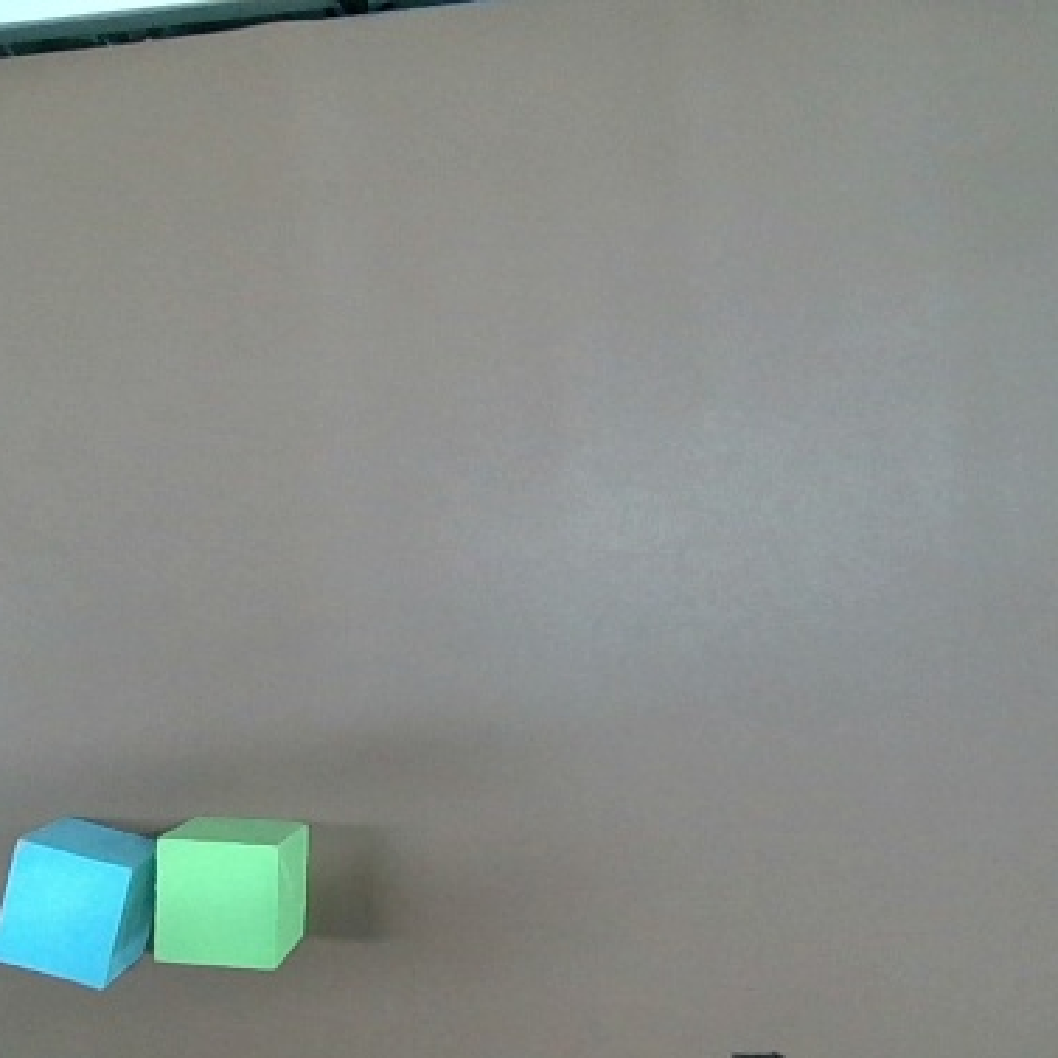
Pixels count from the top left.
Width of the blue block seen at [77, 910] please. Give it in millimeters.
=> 70 mm
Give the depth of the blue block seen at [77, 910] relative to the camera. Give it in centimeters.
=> 52.0 cm
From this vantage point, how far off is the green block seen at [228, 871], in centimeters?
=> 51.4 cm
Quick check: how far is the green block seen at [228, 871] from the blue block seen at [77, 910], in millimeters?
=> 77 mm
